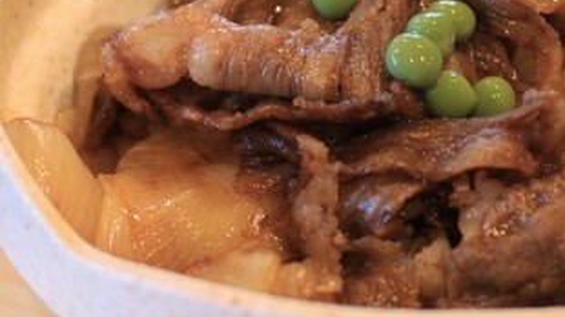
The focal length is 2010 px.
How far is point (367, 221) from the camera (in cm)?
34.9
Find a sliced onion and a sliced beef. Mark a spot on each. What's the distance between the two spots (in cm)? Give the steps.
Sliced onion: pixel (174, 203), depth: about 35.9 cm
Sliced beef: pixel (279, 13), depth: about 39.0 cm
Offset in the image plane: about 3.6 cm
Depth offset = 39.0 - 35.9 = 3.1 cm
Total distance = sqrt(offset in the image plane^2 + depth offset^2) = sqrt(3.6^2 + 3.1^2) = 4.8 cm
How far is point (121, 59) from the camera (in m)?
0.369
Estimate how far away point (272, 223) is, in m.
0.357
